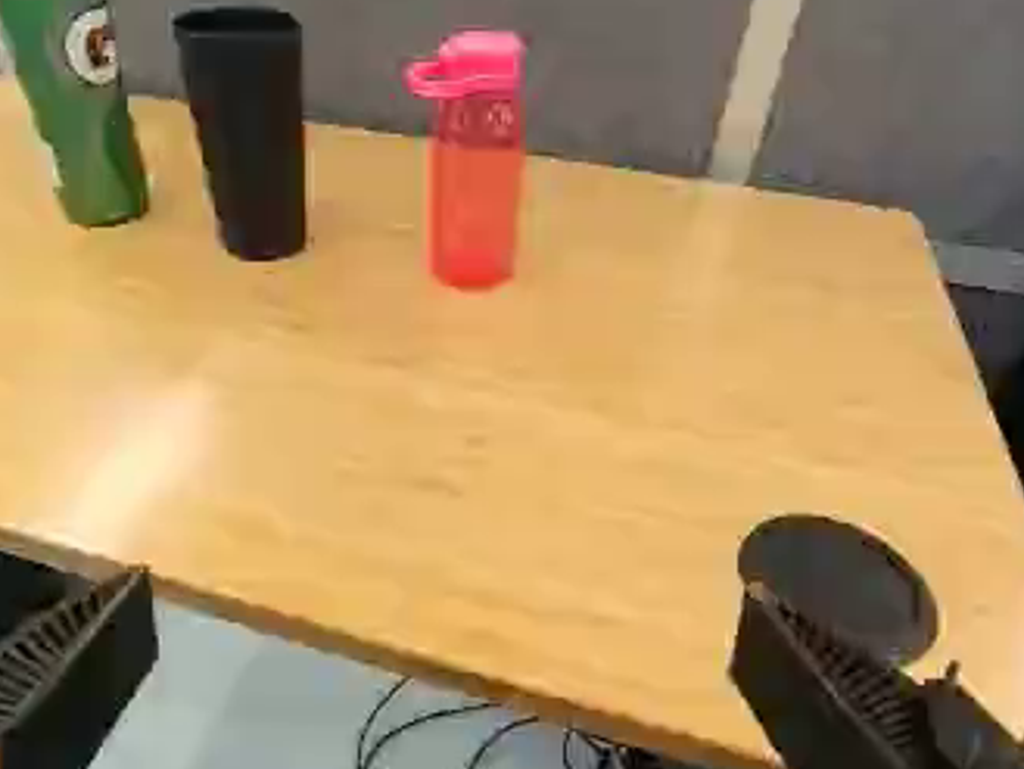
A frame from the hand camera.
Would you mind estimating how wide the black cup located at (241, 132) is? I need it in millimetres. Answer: 76 millimetres.
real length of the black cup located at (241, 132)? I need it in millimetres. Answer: 185 millimetres.
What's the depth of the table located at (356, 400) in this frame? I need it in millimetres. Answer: 478 millimetres.
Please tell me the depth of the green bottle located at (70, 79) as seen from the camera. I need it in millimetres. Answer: 564 millimetres.
